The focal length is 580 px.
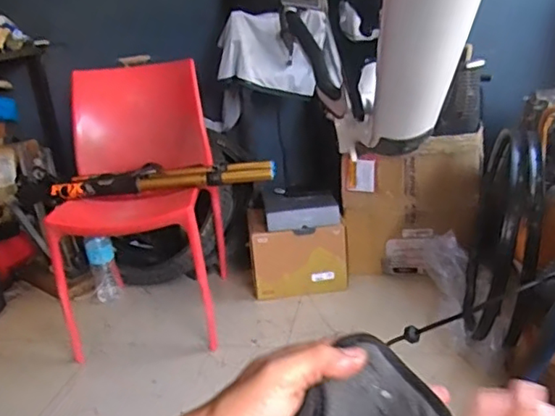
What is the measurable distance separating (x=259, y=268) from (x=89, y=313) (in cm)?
64.0

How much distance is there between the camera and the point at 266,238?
1.864 m

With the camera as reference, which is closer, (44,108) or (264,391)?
(264,391)

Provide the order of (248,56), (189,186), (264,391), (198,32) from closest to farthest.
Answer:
(264,391) → (189,186) → (248,56) → (198,32)

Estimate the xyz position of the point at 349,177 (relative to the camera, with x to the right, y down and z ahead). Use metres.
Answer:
(0.238, -0.102, 1.914)

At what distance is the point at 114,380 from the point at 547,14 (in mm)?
1664

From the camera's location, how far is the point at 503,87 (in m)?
1.943

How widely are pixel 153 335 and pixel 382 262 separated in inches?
32.08

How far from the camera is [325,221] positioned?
1906 millimetres

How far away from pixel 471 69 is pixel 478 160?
0.285 m

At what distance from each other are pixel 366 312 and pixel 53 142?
159.4 cm

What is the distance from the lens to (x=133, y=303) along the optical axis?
6.612 ft

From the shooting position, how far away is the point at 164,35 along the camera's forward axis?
7.958ft

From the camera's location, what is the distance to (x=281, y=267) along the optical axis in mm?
1923

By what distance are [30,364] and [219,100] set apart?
1.130 meters

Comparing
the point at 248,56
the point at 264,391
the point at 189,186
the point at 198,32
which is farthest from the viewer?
the point at 198,32

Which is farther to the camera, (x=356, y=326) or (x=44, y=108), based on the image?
(x=44, y=108)

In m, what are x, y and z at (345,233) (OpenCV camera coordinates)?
(0.231, 0.084, 1.954)

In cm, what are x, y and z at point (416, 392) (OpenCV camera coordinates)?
(9.4, 12.4, 39.0)

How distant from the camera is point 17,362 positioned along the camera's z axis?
176.6 cm

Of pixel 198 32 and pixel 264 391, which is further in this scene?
pixel 198 32

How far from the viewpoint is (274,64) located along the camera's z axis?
6.472ft

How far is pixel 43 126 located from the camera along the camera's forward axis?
2.536 m
